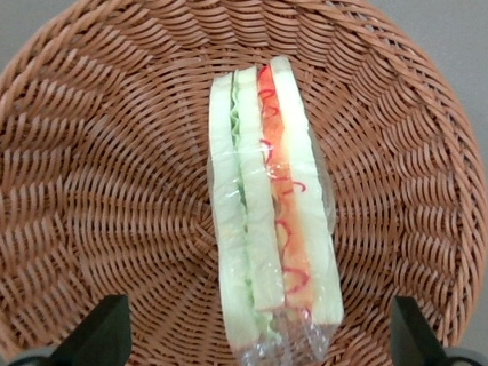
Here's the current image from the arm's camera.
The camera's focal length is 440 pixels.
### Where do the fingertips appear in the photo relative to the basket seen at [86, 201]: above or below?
below

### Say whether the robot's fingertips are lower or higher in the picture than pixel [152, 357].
higher

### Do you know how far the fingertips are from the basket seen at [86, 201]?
174 mm

